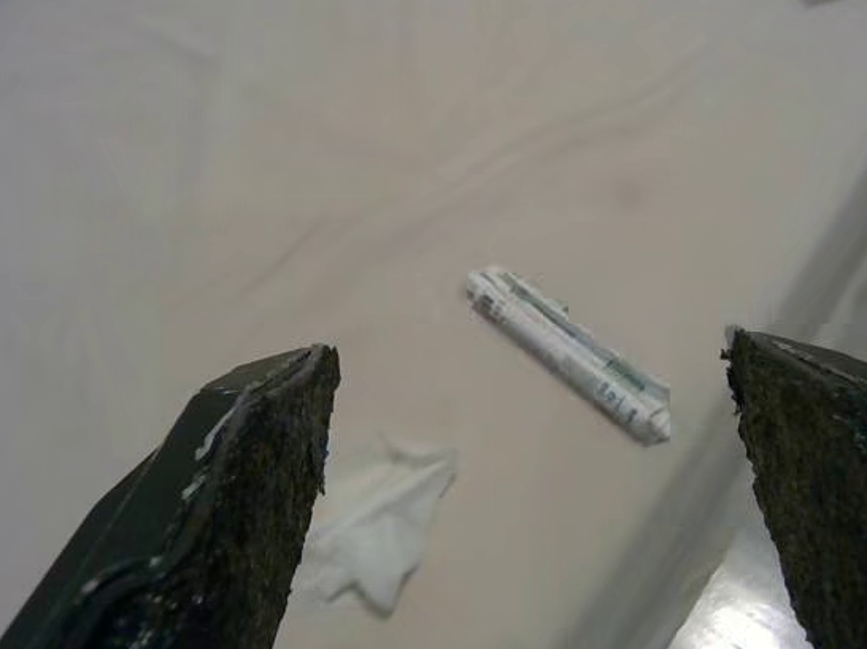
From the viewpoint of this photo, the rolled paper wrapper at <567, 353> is 15 inches away.
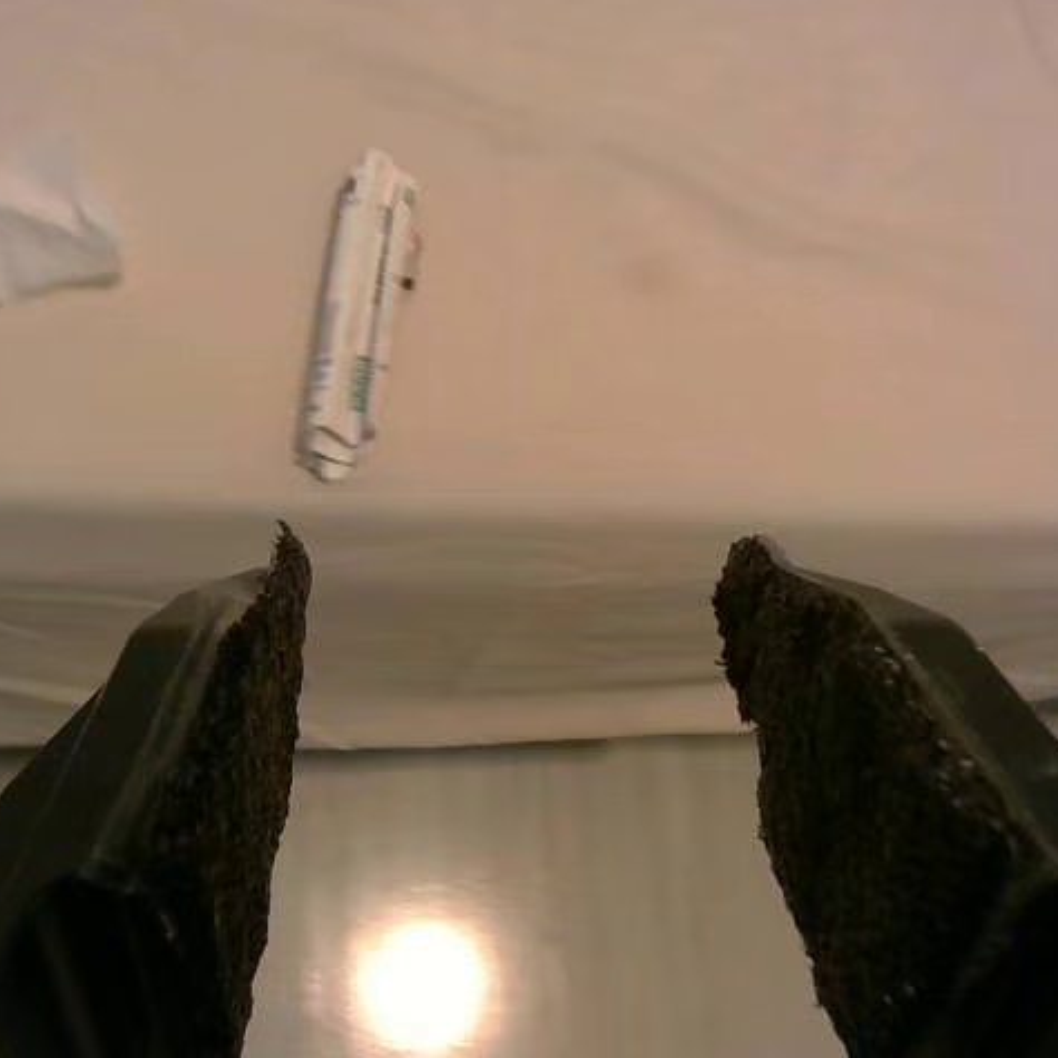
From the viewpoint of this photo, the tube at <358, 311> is 14 inches away.
